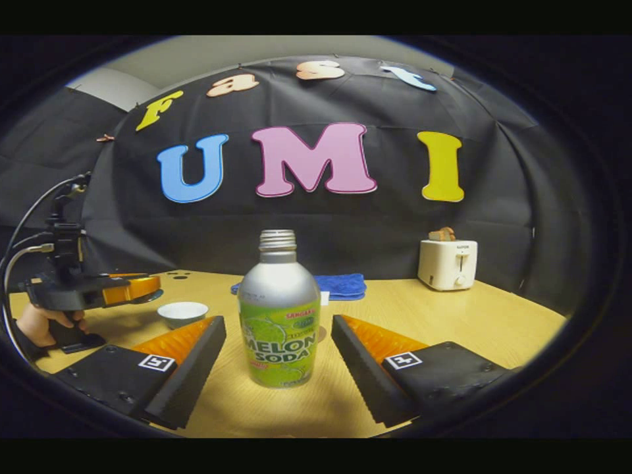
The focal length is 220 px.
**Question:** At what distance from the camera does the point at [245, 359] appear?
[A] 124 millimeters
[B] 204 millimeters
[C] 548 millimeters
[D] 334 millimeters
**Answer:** [B] 204 millimeters

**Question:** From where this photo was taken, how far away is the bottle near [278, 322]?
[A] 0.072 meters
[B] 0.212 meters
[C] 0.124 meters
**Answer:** [C] 0.124 meters

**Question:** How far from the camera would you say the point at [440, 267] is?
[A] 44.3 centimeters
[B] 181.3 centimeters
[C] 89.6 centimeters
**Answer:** [A] 44.3 centimeters

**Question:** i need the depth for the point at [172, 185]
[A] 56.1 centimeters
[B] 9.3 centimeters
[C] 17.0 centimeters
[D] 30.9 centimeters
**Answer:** [A] 56.1 centimeters

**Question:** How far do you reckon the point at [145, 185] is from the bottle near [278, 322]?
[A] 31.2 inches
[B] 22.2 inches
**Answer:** [A] 31.2 inches

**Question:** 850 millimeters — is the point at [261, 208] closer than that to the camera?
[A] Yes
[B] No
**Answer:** [A] Yes

